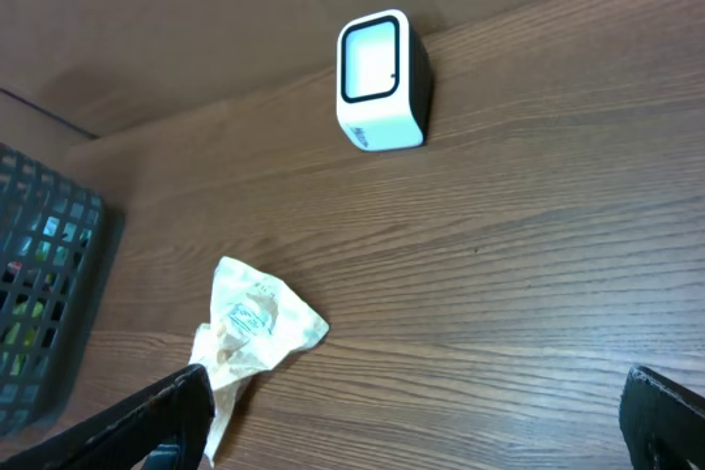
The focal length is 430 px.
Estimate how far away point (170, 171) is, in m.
0.684
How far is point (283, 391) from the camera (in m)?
0.435
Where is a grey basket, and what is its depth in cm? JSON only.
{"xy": [59, 227], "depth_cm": 58.5}
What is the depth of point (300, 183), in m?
0.534
